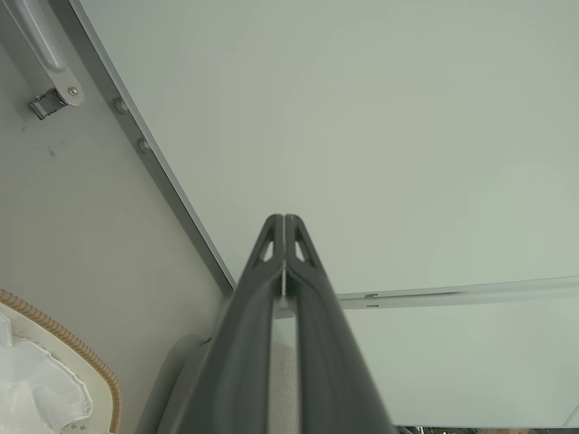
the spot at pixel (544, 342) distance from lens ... 0.916 m.
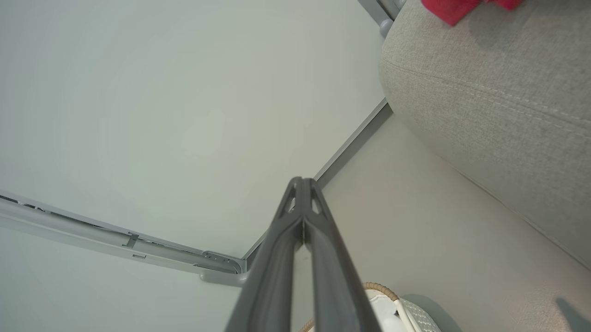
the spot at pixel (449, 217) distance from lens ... 0.470 m.
